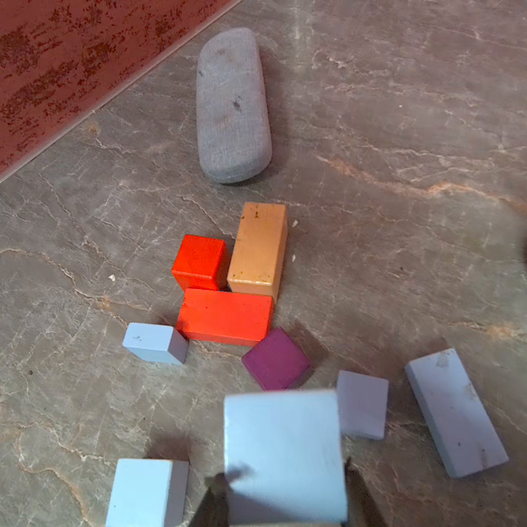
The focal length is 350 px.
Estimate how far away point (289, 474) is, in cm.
8.6
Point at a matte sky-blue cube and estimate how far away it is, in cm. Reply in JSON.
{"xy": [154, 342], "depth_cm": 20.4}
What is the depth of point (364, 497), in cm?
8.2
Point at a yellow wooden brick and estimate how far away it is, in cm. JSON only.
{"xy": [260, 244], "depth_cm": 22.6}
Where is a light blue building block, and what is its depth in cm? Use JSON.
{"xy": [467, 442], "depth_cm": 18.4}
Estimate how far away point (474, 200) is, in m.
0.262
